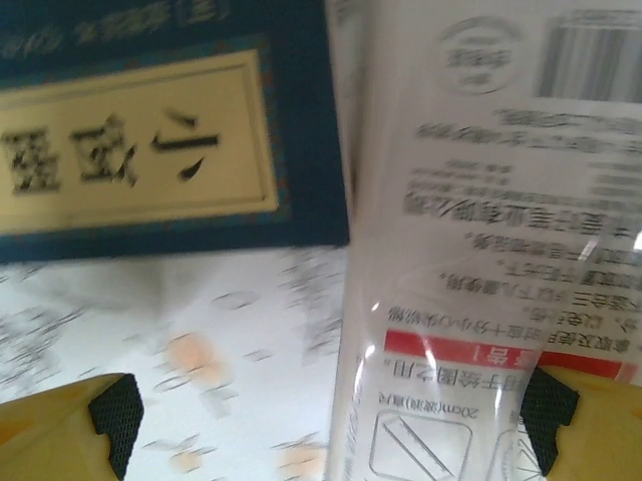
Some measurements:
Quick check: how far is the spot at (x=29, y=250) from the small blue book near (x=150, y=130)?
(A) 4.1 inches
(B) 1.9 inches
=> (B) 1.9 inches
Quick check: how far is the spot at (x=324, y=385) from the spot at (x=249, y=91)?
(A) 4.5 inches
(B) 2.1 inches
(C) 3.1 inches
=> (C) 3.1 inches
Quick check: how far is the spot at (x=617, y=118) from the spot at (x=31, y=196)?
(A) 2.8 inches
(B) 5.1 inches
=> (B) 5.1 inches
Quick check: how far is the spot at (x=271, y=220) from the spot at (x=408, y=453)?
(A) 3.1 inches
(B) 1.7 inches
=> (A) 3.1 inches
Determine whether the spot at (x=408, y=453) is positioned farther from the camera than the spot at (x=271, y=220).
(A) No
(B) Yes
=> (B) Yes
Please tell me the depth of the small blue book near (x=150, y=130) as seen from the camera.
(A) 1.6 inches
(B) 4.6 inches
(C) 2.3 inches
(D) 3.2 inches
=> (D) 3.2 inches
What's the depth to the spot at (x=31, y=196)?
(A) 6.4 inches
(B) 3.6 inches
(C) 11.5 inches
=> (B) 3.6 inches
